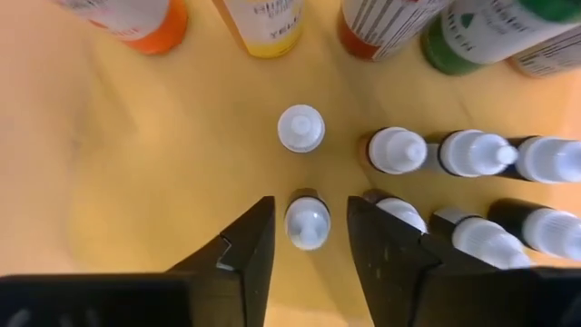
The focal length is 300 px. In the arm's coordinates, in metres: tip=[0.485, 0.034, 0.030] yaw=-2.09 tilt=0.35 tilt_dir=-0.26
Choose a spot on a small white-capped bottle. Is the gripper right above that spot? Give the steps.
Small white-capped bottle: pixel (307, 221)
Where the gripper would land: (317, 213)
Gap right in the picture ≈ -0.003 m
Gap up in the picture ≈ -0.002 m
Picture right, in the arm's axes = (cos(yaw), sin(yaw)) = (cos(-2.09), sin(-2.09)) = (-0.496, -0.868)
Picture up, in the arm's axes = (-sin(yaw), cos(yaw)) = (0.868, -0.496)
Move = gap right × picture right + gap up × picture up = -0.003 × (-0.496, -0.868) + (-0.002) × (0.868, -0.496) = (0.000, 0.004) m
New position = tip + move = (0.485, 0.034) + (0.000, 0.004) = (0.485, 0.038) m
Distance to move = √(0.000² + 0.004²) = 0.004 m
Lined up (within 0.02 m)? 0.004 < 0.02, so yes
